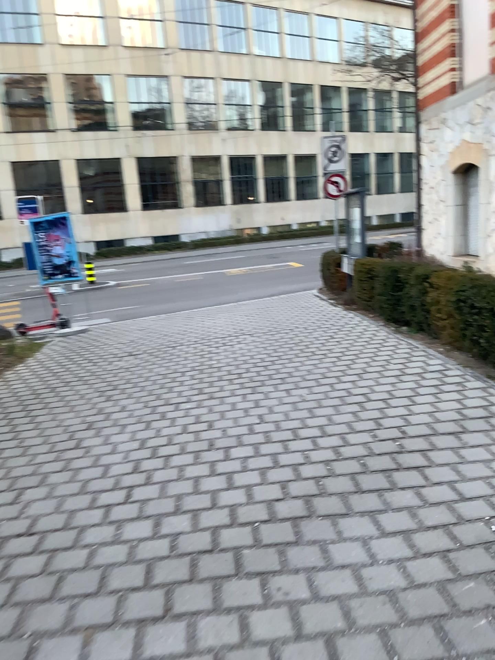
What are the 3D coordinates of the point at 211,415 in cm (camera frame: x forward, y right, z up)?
(444, -28, -75)

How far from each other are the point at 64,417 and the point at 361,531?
301 centimetres

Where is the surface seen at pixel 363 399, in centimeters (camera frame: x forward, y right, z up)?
(443, 95, -62)

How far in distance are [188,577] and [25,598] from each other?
70 centimetres

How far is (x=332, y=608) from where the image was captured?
2.12m

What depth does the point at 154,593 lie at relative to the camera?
2.30 meters

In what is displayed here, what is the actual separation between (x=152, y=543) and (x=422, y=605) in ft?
4.14

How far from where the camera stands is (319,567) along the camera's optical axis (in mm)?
2385

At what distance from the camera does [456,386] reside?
455cm

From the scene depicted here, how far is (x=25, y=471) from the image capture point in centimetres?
368

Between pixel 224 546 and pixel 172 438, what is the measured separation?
4.93 ft

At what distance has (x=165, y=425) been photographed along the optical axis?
430cm

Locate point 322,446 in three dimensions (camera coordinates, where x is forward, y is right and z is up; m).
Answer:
(3.62, 0.50, -0.81)

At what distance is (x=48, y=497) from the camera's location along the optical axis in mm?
3266

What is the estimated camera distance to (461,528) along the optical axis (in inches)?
102

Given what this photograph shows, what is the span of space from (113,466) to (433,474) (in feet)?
6.55

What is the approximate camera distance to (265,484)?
124 inches
